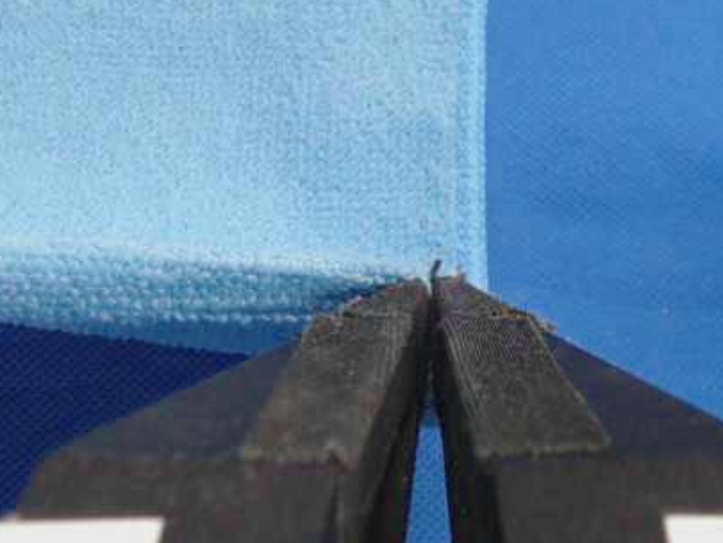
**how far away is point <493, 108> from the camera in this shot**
20.4cm

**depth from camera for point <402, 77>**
18.7cm

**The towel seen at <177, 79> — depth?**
18.3cm

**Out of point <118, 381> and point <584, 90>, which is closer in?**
point <118, 381>

